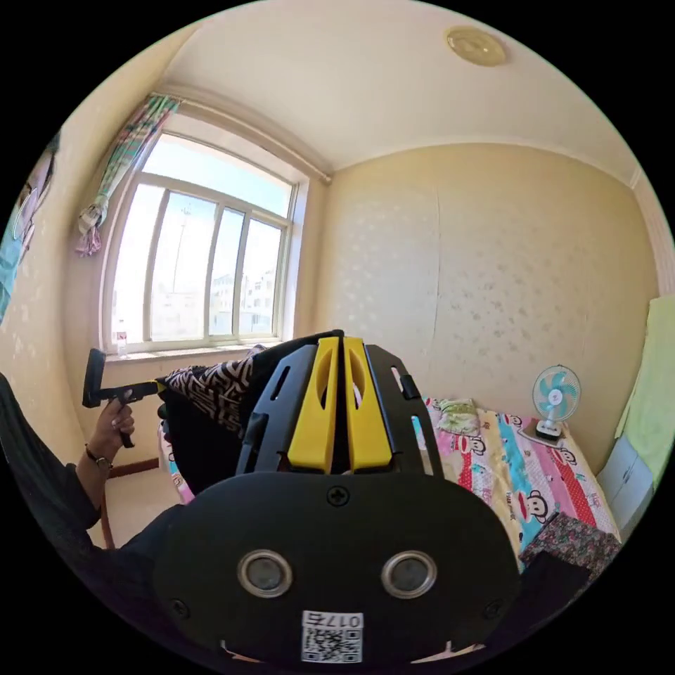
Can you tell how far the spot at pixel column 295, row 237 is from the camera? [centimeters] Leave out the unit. 203
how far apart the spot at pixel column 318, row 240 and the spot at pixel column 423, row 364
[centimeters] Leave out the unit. 178
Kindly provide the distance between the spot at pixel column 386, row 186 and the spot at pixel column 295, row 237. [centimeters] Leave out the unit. 113
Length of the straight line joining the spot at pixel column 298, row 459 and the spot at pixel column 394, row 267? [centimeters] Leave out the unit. 183
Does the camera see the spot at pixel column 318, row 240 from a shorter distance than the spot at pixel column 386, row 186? no
